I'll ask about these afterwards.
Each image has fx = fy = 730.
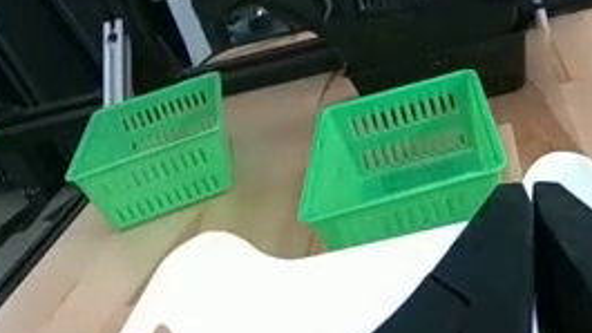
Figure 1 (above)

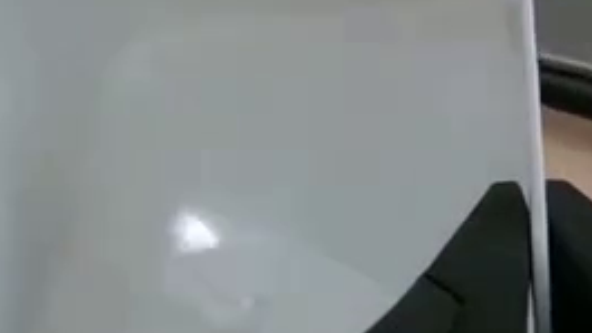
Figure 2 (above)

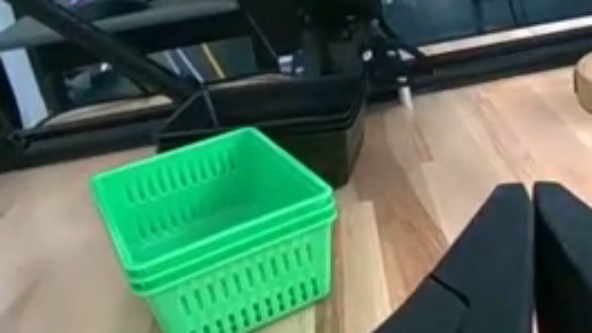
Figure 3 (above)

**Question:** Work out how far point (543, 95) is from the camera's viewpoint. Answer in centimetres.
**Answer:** 66.9

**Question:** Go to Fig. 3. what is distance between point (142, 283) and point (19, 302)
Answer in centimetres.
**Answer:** 17.4

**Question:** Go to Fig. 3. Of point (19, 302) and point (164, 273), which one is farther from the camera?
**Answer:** point (19, 302)

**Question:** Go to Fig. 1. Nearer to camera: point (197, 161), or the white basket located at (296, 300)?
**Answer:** white basket located at (296, 300)

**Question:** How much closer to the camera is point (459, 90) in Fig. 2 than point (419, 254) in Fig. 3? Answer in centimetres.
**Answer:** 27.7

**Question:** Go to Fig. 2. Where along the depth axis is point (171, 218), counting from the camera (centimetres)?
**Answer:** 21.0

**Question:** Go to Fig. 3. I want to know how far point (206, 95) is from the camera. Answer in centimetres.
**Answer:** 68.0

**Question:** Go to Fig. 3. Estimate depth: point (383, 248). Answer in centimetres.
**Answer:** 49.0

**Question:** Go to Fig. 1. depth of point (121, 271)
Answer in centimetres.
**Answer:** 53.4

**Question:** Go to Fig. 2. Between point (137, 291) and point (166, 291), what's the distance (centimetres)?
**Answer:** 0.8

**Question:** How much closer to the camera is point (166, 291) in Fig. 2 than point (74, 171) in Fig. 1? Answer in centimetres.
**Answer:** 37.4

